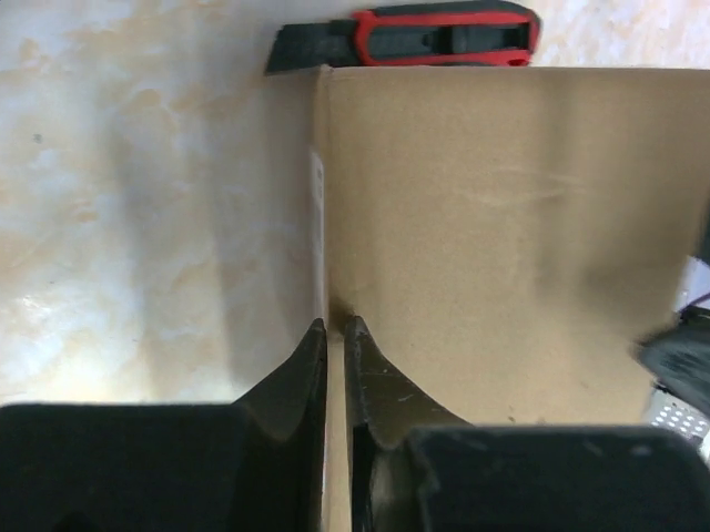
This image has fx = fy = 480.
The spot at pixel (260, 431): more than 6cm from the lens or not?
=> nope
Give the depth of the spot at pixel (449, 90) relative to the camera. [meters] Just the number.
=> 0.128
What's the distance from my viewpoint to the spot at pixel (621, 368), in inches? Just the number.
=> 6.6
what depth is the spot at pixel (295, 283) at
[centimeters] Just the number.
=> 23.7
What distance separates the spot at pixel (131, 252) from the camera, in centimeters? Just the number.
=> 18.0
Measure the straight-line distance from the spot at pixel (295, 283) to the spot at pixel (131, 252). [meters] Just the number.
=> 0.082
